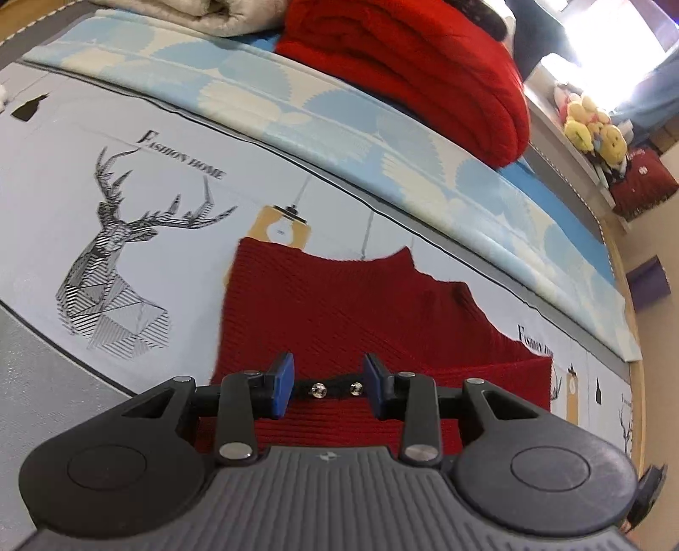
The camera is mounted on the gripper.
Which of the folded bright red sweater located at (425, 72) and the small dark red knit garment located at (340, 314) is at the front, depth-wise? The small dark red knit garment
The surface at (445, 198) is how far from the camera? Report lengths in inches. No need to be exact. About 20 in
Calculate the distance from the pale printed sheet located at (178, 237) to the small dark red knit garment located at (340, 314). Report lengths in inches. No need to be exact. About 7 in
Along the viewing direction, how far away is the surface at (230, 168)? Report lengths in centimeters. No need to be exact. About 35 cm
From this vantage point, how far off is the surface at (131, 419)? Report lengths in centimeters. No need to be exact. About 6 cm
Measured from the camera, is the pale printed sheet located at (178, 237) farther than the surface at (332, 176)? No
